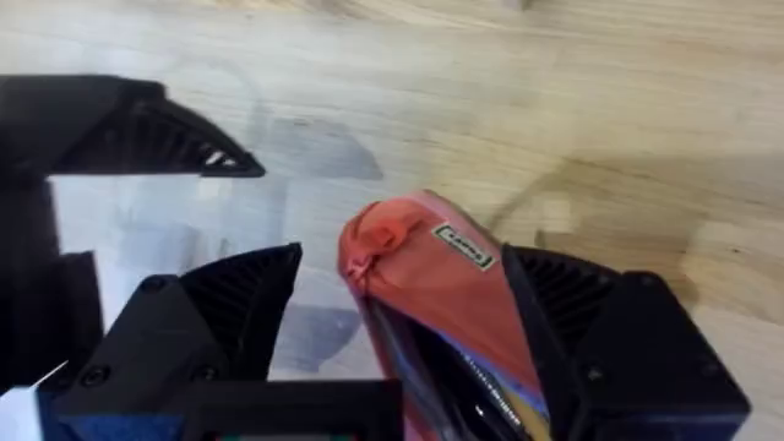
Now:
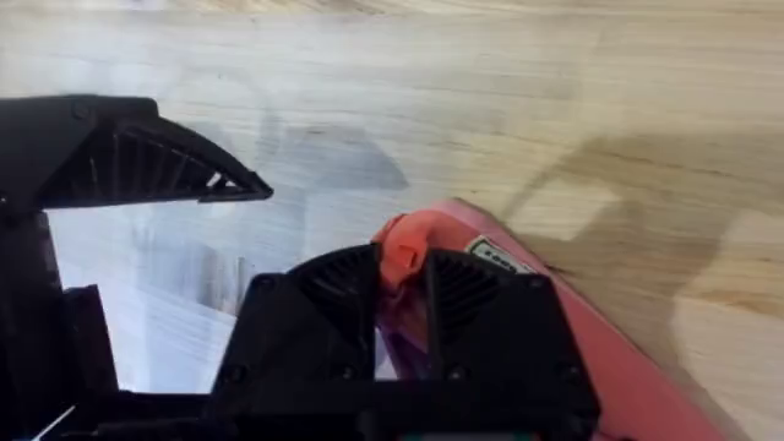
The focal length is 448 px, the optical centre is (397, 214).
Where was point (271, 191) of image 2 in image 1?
[264, 171]
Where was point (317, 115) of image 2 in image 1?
[303, 109]
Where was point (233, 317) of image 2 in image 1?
hidden
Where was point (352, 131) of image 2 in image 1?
[334, 125]
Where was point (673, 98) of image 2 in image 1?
[615, 112]
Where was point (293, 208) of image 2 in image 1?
[275, 194]
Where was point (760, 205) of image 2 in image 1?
[681, 206]
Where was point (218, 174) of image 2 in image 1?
[219, 153]
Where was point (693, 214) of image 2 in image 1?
[627, 212]
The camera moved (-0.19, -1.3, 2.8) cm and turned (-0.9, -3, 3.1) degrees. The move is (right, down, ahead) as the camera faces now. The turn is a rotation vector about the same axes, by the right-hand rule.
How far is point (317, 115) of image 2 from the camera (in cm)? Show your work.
Same point in image 1: (303, 109)
Lens distortion: small
Corrected for the turn = (303, 109) rotated by (0.9, 3, -3.1) degrees = (321, 107)
Disparity in y = 107 − 115 = -8 px, too small to triangulate
Depth ≈ 31.3 cm
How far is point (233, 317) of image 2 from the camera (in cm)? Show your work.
Same point in image 1: hidden, so can't triangulate
Depth ≈ 34.3 cm
